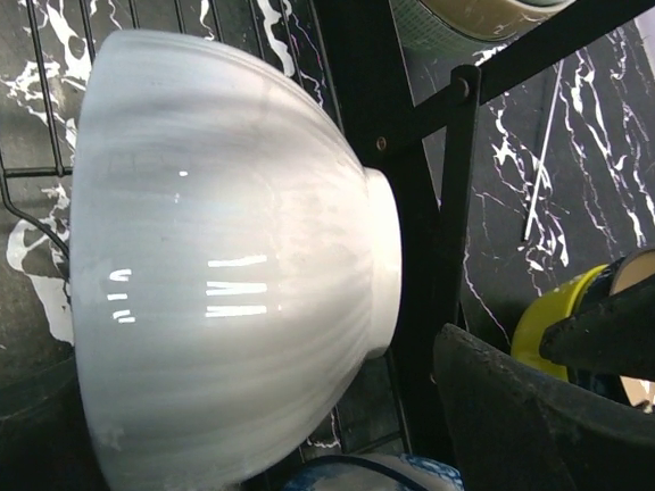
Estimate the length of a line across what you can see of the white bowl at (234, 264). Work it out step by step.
Real span: about 8.8 cm
Opposite edges: (235, 50), (235, 481)
Span in pixels = 481 - 50 = 431 px
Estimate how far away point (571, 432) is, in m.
0.074
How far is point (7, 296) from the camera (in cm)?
17.1
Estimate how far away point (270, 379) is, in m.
0.089
